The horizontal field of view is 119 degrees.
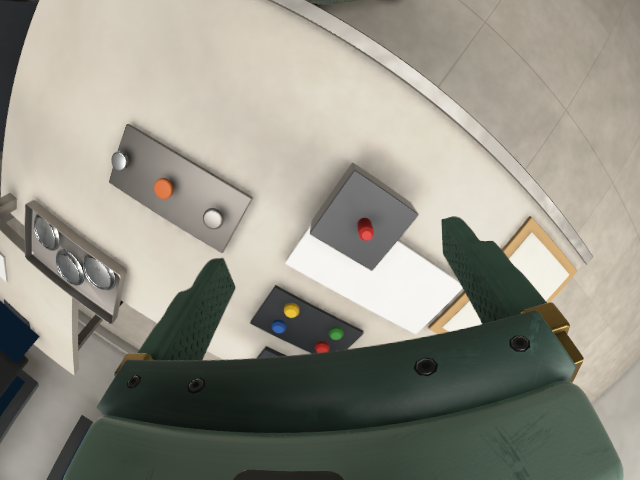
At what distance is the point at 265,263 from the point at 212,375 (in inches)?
18.92

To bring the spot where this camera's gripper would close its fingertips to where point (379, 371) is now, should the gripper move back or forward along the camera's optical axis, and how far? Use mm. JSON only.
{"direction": "back", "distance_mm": 96}

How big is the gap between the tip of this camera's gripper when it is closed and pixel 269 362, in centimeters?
9.1

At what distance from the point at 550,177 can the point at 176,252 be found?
164.9 centimetres

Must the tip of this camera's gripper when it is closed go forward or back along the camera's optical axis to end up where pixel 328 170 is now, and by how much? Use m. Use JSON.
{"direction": "forward", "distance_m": 0.308}

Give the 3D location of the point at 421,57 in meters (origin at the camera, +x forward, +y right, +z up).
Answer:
(1.070, 0.419, 0.752)

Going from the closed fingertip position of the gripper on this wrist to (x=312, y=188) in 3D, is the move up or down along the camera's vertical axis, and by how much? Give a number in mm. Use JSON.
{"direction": "up", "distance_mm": 88}

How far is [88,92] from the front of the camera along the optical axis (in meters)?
0.402

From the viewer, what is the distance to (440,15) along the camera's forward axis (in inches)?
38.40

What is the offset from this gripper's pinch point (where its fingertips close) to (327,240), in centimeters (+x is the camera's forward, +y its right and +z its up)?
(27.7, 0.4, 0.7)

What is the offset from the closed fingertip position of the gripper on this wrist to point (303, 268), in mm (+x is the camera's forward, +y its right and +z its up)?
(366, -34, -40)

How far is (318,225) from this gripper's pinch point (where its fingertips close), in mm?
269

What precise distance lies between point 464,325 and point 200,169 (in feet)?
1.897

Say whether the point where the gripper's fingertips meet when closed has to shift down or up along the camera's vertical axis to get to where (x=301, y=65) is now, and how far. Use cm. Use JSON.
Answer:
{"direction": "up", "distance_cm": 25.7}

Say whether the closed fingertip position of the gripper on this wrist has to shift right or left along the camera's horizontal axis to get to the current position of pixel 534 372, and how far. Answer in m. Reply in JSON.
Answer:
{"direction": "right", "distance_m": 0.034}

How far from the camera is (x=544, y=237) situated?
1.571 ft

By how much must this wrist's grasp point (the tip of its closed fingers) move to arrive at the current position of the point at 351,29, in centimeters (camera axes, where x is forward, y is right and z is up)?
(20.2, 3.7, 29.8)

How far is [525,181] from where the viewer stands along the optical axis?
1.424ft

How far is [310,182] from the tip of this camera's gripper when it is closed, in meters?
0.333

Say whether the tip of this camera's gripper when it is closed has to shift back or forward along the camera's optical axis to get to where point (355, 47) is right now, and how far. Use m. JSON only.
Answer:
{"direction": "forward", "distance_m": 0.215}
